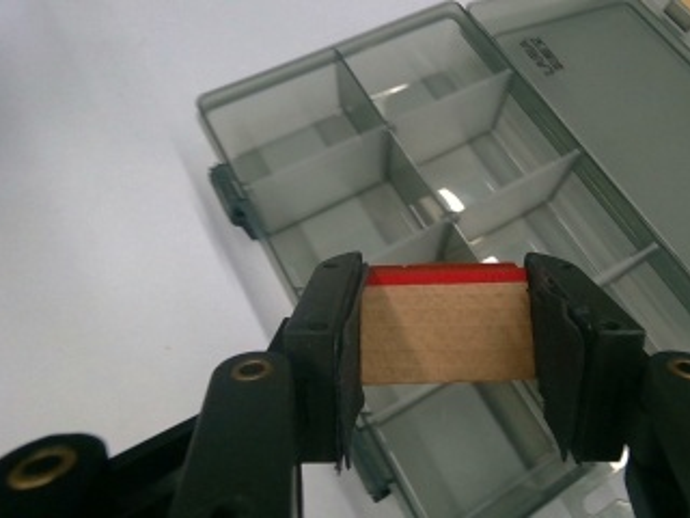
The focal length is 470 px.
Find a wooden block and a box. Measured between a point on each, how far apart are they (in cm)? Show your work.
Wooden block: at (445, 311), depth ≈ 8.3 cm
Box: at (559, 128), depth ≈ 20.3 cm
Gap in the image plane ≈ 8.9 cm
Depth gap = 20.3 - 8.3 = 12.0 cm
Straight-line distance = √(gap in the image plane² + depth gap²) = √(8.9² + 12.0²) = 14.9 cm
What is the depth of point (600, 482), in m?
0.184
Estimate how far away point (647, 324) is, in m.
0.203
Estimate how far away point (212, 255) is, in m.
0.211
